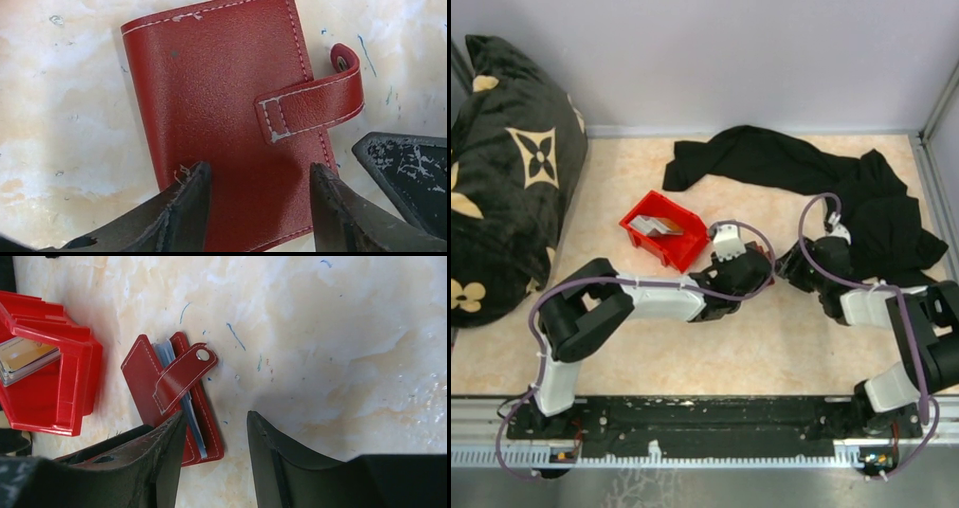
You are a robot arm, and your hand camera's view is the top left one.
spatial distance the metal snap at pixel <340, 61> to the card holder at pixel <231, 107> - 6.3 cm
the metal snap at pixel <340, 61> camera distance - 17.4 cm
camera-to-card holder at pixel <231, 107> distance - 15.0 cm
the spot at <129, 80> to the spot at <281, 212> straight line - 8.4 cm
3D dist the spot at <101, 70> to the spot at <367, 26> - 13.9 cm
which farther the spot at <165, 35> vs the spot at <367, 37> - The spot at <367, 37>
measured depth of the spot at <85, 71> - 15.4 cm
